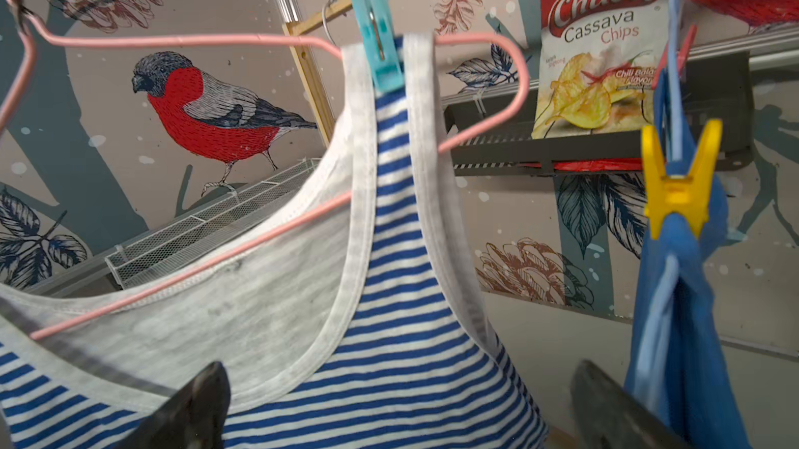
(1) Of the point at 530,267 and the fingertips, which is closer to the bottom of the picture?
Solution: The fingertips
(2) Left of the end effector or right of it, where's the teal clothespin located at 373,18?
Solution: Left
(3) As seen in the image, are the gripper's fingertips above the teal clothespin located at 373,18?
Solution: No
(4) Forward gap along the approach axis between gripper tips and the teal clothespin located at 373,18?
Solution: Around 10.5 centimetres
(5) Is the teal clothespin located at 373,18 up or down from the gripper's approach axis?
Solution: Up
